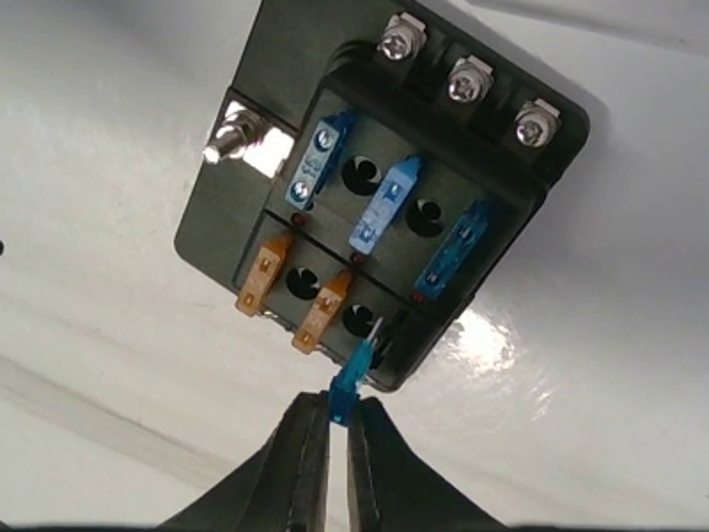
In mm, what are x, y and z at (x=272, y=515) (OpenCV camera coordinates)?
(-10, 29, 78)

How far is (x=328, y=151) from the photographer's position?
0.13 m

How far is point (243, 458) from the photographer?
0.22 metres

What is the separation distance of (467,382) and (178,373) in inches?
3.66

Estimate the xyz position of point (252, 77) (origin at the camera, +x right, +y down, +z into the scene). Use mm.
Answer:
(-22, -41, 155)

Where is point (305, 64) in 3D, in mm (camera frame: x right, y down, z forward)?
(-10, -42, 149)

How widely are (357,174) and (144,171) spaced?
0.225 ft

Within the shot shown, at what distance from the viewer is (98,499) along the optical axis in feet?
0.87

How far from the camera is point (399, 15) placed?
0.14 meters

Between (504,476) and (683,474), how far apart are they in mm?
44

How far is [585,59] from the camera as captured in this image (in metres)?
0.13

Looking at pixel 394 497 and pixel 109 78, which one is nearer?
pixel 394 497

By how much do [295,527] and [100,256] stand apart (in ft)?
0.49

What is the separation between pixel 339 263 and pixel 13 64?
0.11 m

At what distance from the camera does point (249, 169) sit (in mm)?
163

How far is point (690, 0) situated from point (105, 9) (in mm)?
124

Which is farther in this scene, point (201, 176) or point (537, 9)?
point (201, 176)

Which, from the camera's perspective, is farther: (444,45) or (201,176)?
(201,176)

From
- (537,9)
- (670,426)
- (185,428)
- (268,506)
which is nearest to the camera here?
(268,506)

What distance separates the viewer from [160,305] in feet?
0.67

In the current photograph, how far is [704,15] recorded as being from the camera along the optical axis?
12.0cm

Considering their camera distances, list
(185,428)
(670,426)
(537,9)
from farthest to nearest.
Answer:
1. (185,428)
2. (670,426)
3. (537,9)

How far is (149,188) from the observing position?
7.30 inches
